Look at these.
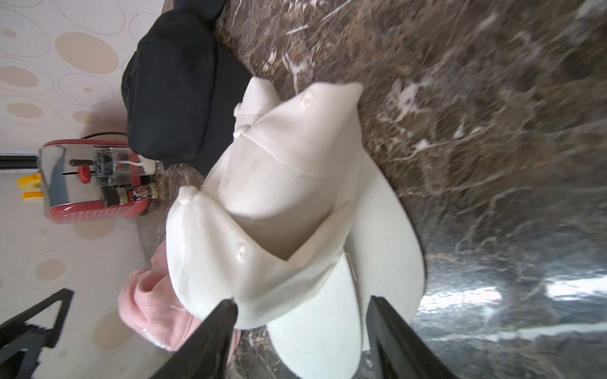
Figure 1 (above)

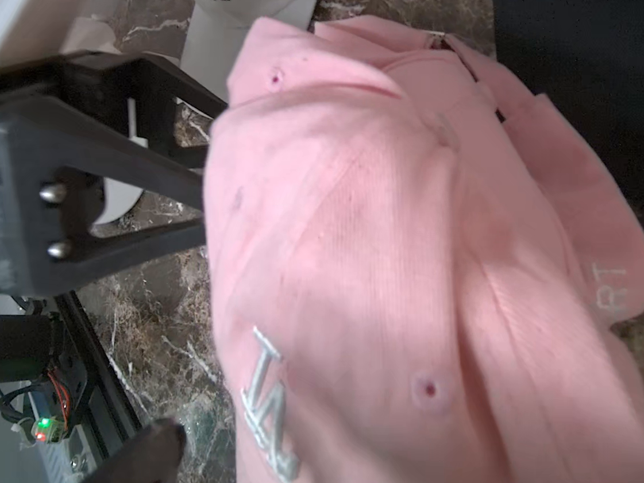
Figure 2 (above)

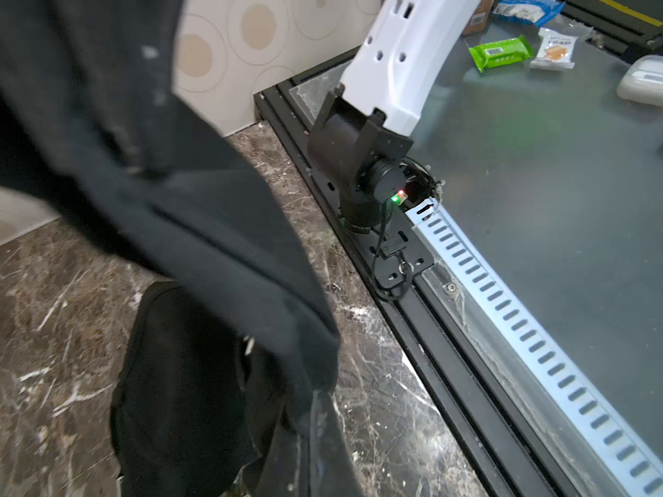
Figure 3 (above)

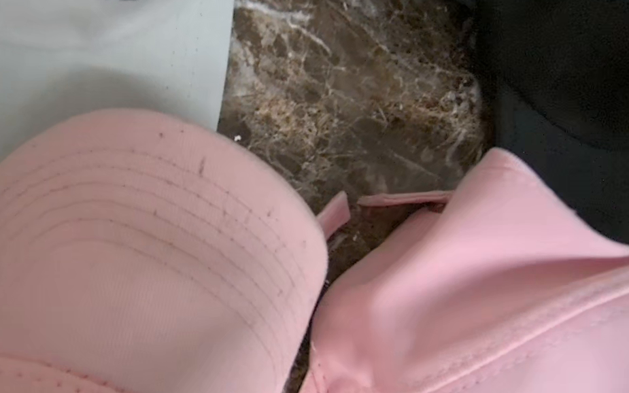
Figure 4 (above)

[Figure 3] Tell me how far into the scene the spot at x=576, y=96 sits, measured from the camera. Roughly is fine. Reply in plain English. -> The depth is 44cm.
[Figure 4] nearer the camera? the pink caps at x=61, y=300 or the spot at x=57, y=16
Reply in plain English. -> I'd say the pink caps at x=61, y=300.
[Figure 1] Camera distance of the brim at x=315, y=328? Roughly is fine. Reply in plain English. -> I'd estimate 23cm.
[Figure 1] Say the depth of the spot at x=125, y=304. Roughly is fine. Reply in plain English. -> I'd estimate 28cm.
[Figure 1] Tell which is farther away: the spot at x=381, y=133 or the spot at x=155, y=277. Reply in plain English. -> the spot at x=155, y=277
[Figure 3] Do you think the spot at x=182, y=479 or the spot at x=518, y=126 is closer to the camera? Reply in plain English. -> The spot at x=182, y=479 is nearer.
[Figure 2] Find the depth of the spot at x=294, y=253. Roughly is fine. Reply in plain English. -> Roughly 8cm from the viewpoint.
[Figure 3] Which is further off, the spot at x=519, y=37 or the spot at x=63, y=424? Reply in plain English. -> Looks like the spot at x=519, y=37.
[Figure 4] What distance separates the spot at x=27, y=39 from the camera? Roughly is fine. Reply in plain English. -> Depth: 13cm.
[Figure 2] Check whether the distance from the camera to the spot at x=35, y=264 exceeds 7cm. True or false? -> true
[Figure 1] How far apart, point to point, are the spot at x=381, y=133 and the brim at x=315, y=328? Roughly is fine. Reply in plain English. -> Looks like 20cm.
